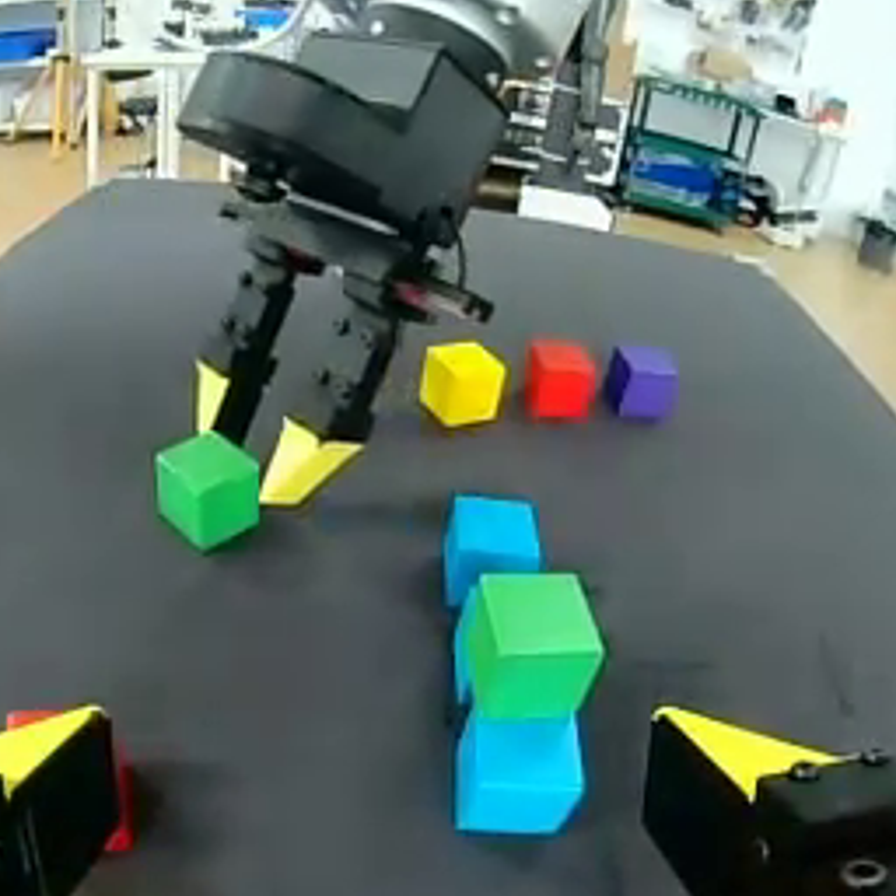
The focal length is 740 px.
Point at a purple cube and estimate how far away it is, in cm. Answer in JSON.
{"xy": [645, 379], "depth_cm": 39.2}
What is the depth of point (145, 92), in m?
3.510
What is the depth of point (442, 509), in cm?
31.7
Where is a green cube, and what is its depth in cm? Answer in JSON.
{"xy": [530, 642], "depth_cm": 18.4}
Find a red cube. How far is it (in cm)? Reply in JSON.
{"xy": [561, 372], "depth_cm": 37.8}
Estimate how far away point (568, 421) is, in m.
0.390
